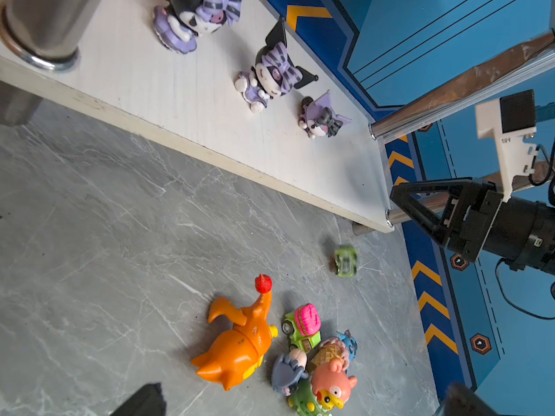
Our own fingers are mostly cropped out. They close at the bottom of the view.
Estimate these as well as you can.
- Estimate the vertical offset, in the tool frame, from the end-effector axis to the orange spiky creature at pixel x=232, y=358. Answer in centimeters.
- It's 9.1 centimeters down in the gripper's frame.
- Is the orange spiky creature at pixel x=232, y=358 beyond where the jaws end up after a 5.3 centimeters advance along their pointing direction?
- yes
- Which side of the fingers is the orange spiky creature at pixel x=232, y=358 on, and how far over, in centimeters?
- Roughly 5.2 centimeters left.
